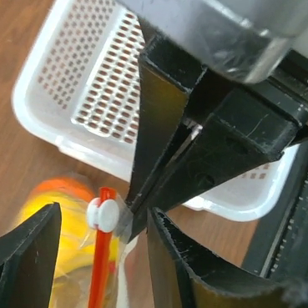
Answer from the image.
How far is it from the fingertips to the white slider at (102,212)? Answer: 0.2 inches
